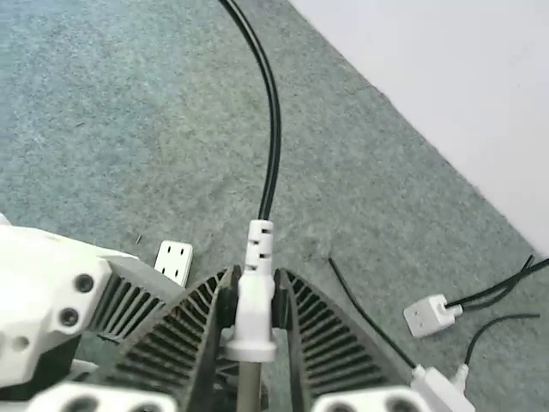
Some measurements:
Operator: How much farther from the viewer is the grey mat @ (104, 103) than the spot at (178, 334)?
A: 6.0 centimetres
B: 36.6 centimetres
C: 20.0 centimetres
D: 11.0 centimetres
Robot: B
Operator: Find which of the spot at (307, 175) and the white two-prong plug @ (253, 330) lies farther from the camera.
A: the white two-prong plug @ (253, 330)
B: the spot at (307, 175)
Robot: B
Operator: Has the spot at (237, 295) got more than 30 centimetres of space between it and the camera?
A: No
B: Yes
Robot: A
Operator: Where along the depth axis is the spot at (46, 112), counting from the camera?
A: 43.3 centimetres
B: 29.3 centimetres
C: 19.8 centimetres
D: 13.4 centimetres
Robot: A
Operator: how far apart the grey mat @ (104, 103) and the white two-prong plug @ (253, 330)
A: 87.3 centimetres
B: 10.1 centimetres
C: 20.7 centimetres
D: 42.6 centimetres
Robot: D
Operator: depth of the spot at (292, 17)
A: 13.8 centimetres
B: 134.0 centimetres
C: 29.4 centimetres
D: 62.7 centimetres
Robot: D
